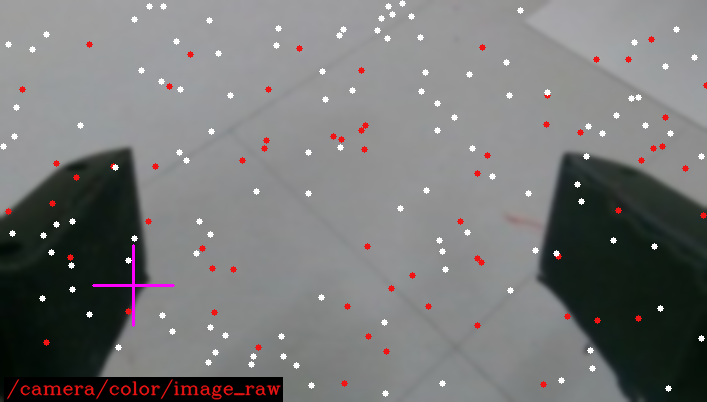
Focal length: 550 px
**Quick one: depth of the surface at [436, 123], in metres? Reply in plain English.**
Roughly 0.172 metres from the viewpoint.

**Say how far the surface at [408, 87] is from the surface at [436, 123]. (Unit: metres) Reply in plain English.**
Just about 0.017 metres.

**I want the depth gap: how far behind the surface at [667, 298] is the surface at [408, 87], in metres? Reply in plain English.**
0.105 metres farther.

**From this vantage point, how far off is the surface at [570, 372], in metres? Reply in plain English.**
Approximately 0.129 metres.

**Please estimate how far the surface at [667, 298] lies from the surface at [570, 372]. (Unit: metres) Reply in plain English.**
Just about 0.060 metres.

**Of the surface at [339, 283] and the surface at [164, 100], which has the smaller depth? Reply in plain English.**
The surface at [339, 283], it seems.

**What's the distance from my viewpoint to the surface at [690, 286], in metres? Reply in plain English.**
I'd estimate 0.072 metres.

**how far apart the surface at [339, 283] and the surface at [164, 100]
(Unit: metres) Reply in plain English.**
I'd say 0.086 metres.

